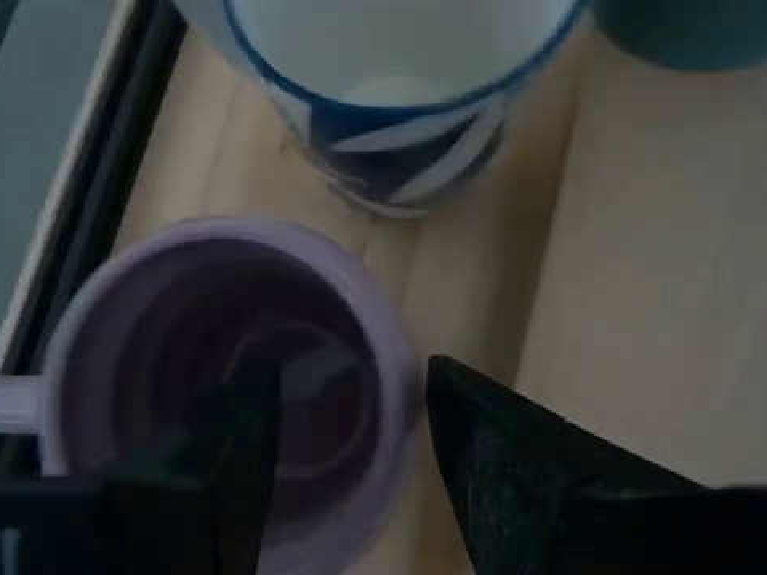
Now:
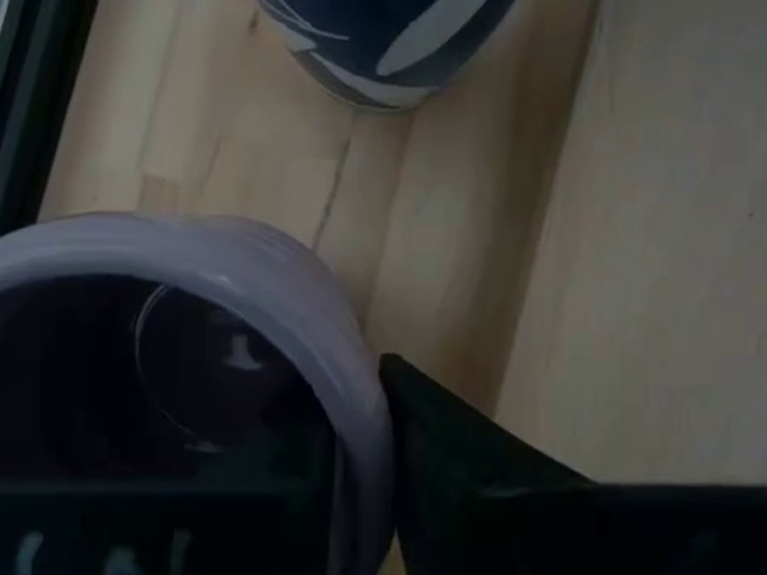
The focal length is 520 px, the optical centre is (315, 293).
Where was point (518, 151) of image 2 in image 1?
[509, 251]
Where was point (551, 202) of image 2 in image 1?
[536, 297]
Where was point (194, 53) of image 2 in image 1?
[239, 170]
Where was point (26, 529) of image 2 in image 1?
on the gripper
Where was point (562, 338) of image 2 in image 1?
hidden
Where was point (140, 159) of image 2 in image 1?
hidden
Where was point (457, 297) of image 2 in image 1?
hidden
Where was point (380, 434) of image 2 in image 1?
on the gripper
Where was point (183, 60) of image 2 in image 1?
[229, 175]
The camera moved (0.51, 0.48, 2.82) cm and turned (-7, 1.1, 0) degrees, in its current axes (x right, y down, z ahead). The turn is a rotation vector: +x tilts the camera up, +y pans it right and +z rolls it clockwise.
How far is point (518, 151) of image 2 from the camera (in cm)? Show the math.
In image 1: (509, 251)
Lens distortion: small
Without the rotation = (509, 251) rotated by (7, -1.1, 0) degrees = (501, 187)
Parallax in y = 187 − 151 = 36 px
Pixels from centre = 187 − 293 = -106 px
Depth = (focal length × move down − pixels from centre × move ahead) / parallax = (520 × 0.48 − (-106) × 2.82) / 36 = (249.6 − (-298.92)) / 36 = 548.52 / 36 = 15.2 cm
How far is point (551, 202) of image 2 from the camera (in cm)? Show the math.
In image 1: (536, 297)
Lens distortion: small
Without the rotation = (536, 297) rotated by (7, -1.1, 0) degrees = (526, 233)
Parallax in y = 233 − 202 = 31 px
Pixels from centre = 233 − 293 = -60 px
Depth = (focal length × move down − pixels from centre × move ahead) / parallax = (520 × 0.48 − (-60) × 2.82) / 31 = (249.6 − (-169.2)) / 31 = 418.8 / 31 = 13.5 cm
